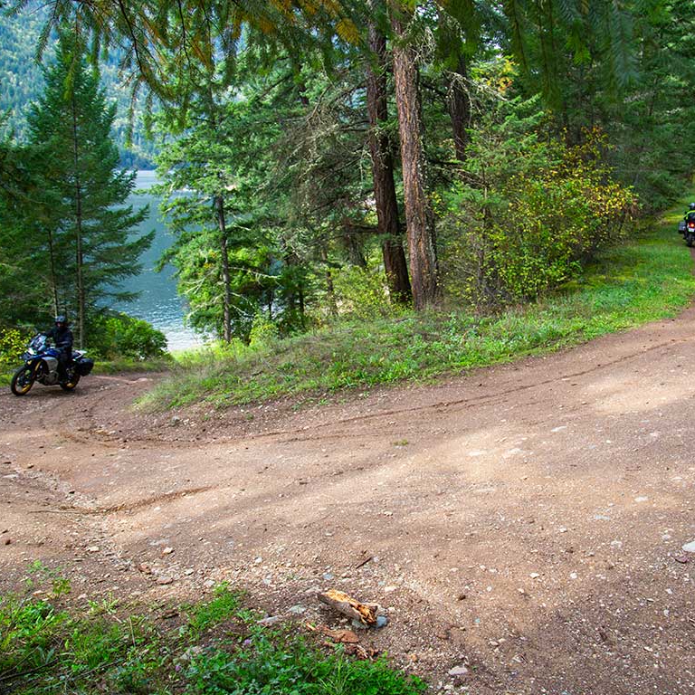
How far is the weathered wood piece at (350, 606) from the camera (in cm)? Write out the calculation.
Opposite edges: (317, 594), (377, 619)
Physical size ≈ 35.4 cm
Size in the image = √((377 - 317)² + (619 - 594)²) = 65 px
Focal length ≈ 560 px
Distance from the camera = focal length · physical size / size in the image = 560 · 35.4 / 65 = 305.0 cm
